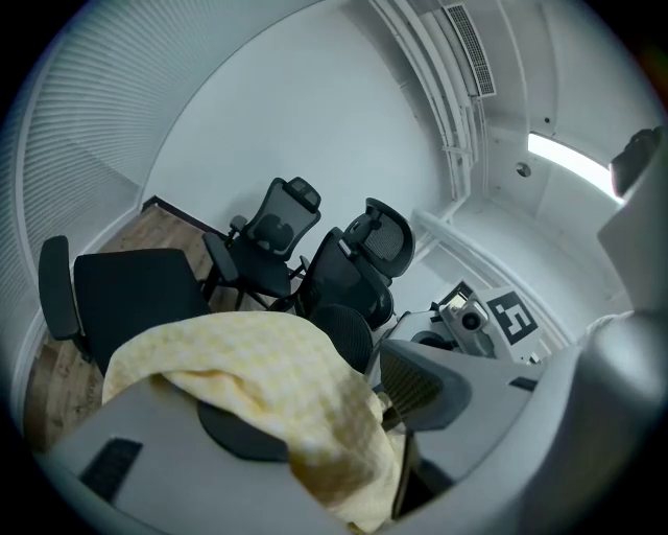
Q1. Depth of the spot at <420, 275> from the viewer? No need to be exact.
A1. 2.4 m

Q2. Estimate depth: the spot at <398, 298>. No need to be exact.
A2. 2.4 m

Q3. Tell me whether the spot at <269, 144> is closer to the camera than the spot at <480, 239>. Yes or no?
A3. yes

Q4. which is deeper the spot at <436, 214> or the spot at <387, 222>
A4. the spot at <436, 214>

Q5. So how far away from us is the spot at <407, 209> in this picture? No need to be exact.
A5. 2.2 m

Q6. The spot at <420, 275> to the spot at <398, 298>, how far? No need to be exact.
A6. 0.5 m

